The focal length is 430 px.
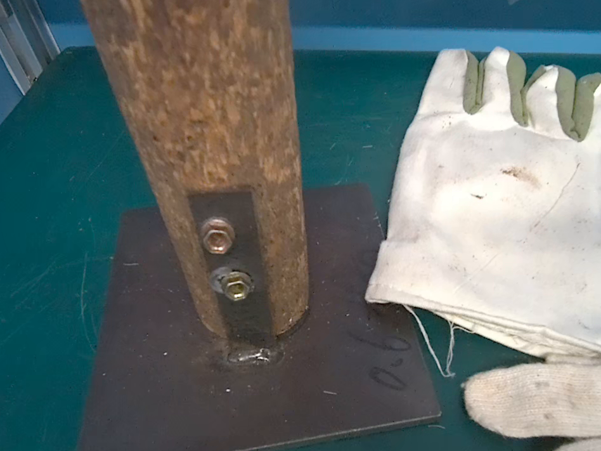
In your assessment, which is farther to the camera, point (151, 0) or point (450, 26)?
point (450, 26)

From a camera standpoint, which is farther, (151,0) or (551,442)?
(551,442)

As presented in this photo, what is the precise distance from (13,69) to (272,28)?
0.397m

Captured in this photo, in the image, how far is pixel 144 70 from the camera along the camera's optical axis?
0.114 meters

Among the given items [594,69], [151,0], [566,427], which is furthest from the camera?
[594,69]

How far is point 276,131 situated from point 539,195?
0.529ft

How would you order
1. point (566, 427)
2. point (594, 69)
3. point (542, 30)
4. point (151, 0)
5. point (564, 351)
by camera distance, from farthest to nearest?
point (542, 30)
point (594, 69)
point (564, 351)
point (566, 427)
point (151, 0)

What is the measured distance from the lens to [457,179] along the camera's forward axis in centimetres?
22.9

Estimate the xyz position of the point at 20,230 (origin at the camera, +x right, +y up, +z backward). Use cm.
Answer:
(-15.0, -0.5, -25.1)

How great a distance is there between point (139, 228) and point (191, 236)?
0.349 ft

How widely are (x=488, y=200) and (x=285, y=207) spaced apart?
125mm

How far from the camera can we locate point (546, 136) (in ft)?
0.829

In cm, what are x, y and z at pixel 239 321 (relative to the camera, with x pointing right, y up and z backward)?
(-2.3, -3.7, -16.9)

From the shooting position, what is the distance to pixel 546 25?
0.357m

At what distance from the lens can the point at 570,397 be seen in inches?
5.73

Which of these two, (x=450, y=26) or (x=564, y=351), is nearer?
(x=564, y=351)

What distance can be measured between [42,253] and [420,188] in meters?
0.200

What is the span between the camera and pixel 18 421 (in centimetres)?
17.1

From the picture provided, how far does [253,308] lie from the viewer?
0.541 feet

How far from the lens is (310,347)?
17.6 centimetres

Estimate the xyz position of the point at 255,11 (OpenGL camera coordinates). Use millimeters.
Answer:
(-9, 45, -109)

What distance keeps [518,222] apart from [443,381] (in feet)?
0.297

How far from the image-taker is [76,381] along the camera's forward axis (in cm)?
18.1
